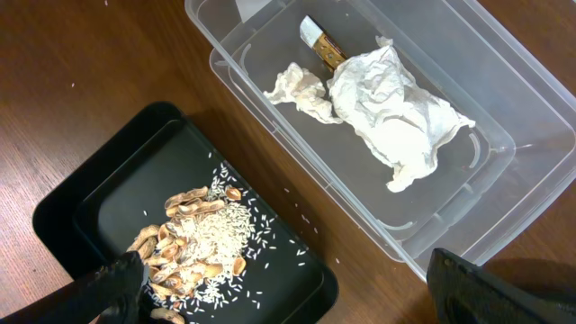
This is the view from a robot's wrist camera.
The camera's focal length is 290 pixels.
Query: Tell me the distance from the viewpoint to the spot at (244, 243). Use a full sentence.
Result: Looking through the camera, the spot at (244, 243) is about 319 mm away.
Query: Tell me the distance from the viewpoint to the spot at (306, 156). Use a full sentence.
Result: Looking through the camera, the spot at (306, 156) is about 328 mm away.
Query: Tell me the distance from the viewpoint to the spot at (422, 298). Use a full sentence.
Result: Looking through the camera, the spot at (422, 298) is about 314 mm away.
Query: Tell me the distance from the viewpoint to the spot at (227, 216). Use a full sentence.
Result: Looking through the camera, the spot at (227, 216) is about 321 mm away.
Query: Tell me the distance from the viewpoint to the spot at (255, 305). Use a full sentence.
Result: Looking through the camera, the spot at (255, 305) is about 314 mm away.
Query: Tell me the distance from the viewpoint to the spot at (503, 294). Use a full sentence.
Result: Looking through the camera, the spot at (503, 294) is about 64 mm away.
